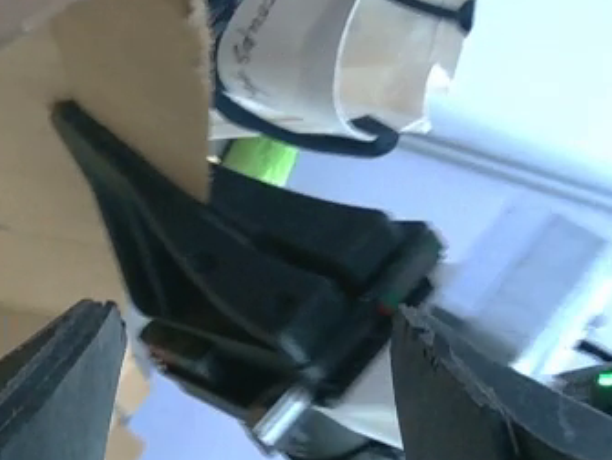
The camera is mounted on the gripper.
Range to the spot at pixel (477, 150) in metres? Answer: approximately 0.990 m
Range to the spot at pixel (168, 108) in metres? Answer: approximately 0.194 m
Range to the spot at pixel (273, 329) in metres? Answer: approximately 0.184 m
Range to the spot at pixel (101, 39) in metres? Answer: approximately 0.190 m
Range to the spot at pixel (494, 404) in metres? Answer: approximately 0.092 m
Range to the spot at pixel (108, 55) in metres? Answer: approximately 0.193 m
Let me know the depth of the spot at pixel (337, 114). (in metres) Answer: approximately 0.449 m
